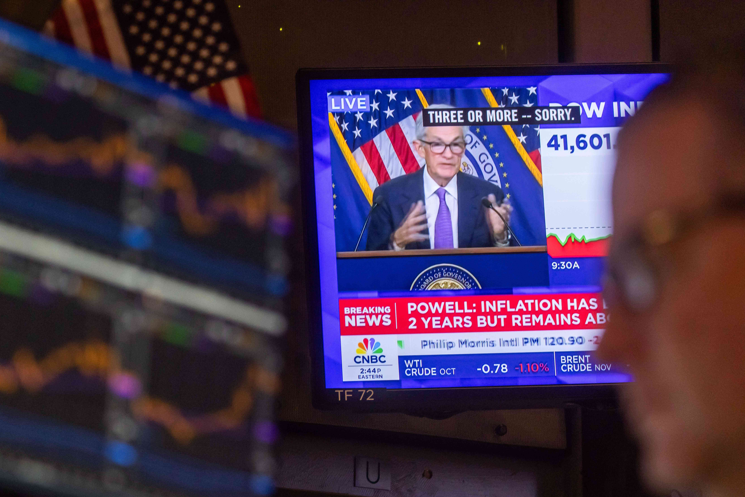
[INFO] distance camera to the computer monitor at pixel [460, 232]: 42.6 inches
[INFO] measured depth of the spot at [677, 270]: 26.2 inches
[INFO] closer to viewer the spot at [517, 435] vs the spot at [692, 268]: the spot at [692, 268]
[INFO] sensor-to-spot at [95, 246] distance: 50.8 inches
